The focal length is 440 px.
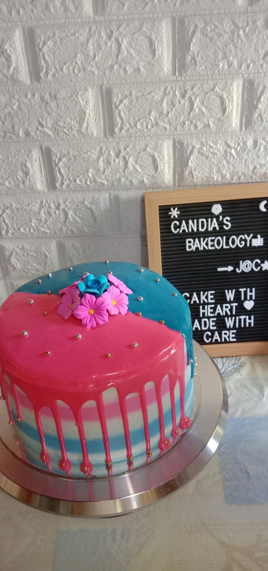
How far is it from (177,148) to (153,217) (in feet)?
0.53

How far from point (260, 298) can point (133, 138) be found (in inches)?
19.4

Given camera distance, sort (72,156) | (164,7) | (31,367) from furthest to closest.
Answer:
1. (72,156)
2. (164,7)
3. (31,367)

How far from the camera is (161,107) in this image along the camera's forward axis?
0.94 m

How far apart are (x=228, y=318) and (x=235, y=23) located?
65 centimetres

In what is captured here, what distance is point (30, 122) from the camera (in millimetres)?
970

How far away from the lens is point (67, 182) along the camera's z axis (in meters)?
1.04

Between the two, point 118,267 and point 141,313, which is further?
point 118,267

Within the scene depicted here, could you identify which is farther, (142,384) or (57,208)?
(57,208)

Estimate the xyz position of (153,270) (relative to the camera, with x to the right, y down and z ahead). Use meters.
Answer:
(0.05, -0.04, 1.07)

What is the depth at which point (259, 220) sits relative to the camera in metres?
1.03

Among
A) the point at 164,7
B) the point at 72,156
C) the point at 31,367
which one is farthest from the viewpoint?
the point at 72,156

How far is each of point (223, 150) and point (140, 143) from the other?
0.19m

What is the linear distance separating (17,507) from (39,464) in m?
0.10

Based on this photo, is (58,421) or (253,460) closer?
(58,421)

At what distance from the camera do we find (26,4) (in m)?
0.85

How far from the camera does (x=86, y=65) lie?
2.97 ft

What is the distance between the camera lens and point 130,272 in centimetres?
87

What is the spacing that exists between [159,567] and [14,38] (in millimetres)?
993

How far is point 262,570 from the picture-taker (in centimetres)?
70

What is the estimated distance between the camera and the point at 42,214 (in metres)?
1.08

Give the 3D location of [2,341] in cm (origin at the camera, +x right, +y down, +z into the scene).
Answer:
(-22, 9, 74)

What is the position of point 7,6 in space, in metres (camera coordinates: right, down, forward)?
(-0.24, -0.54, 0.85)
